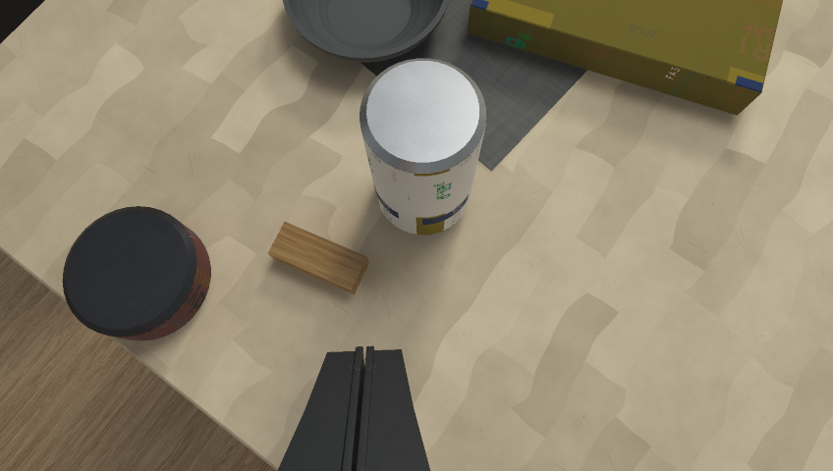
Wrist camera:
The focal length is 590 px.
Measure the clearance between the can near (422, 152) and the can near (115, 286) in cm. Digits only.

12.2

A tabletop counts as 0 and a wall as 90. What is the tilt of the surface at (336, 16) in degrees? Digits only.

0

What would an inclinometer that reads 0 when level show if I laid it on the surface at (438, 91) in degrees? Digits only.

0

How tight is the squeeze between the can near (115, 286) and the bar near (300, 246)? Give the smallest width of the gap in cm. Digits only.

4.2

